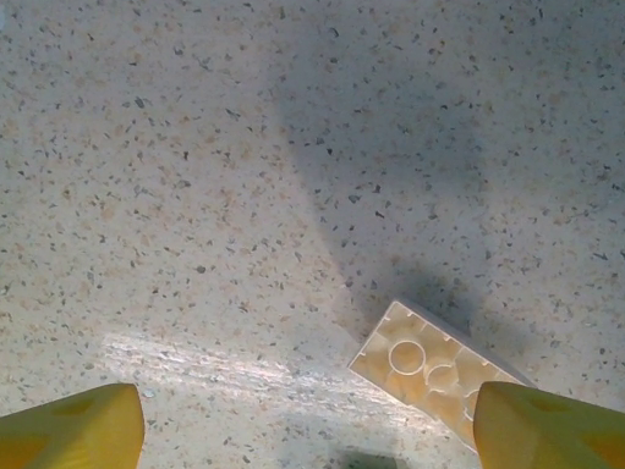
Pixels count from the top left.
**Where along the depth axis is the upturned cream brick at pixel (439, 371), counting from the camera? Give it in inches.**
roughly 7 in

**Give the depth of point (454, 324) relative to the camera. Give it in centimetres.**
roughly 19 cm

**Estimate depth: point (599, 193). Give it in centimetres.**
roughly 18 cm

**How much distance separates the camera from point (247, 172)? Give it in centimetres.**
roughly 20 cm

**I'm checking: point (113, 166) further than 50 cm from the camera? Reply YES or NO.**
NO

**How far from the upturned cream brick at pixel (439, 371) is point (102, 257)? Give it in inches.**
roughly 6 in

